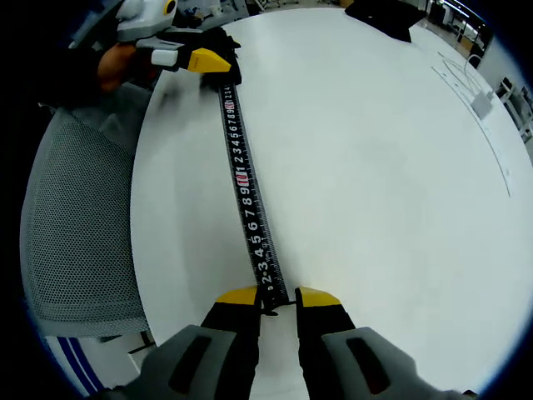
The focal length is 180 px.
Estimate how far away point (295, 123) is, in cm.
16.0
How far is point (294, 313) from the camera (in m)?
0.12
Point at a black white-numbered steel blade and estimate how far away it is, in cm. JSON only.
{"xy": [261, 252], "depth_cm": 11.6}
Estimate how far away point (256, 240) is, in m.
0.12
